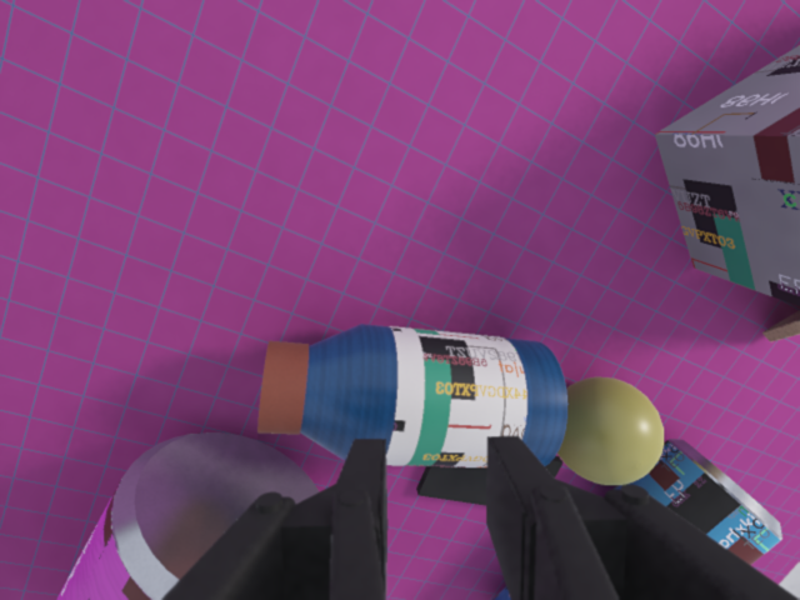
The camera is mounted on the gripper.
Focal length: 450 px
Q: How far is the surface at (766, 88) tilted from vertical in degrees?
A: Around 0°
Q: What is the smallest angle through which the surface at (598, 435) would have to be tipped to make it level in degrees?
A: Around 50°
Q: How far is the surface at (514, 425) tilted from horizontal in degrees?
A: Around 13°
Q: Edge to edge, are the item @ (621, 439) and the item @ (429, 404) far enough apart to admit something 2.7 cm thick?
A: No
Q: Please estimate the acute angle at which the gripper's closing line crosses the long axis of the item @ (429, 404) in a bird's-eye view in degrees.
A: Around 11°
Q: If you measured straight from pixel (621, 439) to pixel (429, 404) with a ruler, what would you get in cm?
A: Around 8.0 cm
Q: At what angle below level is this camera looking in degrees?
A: Around 67°
